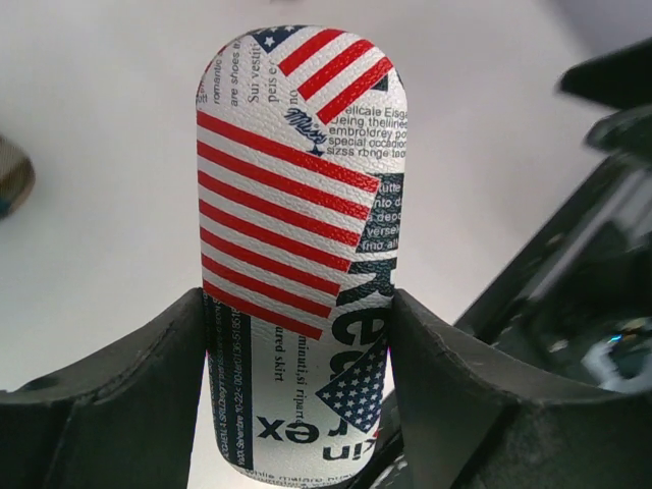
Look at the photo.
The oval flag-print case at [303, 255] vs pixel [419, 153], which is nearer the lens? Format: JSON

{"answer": "oval flag-print case at [303, 255]"}

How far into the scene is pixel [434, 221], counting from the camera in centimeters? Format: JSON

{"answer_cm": 43.5}

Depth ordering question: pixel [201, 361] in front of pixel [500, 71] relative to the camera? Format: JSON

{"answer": true}

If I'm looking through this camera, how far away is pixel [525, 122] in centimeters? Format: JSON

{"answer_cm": 51.8}

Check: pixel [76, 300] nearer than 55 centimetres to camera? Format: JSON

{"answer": true}

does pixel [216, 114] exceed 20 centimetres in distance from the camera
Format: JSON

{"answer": false}

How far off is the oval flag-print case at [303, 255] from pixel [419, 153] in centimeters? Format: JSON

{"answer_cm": 35.0}

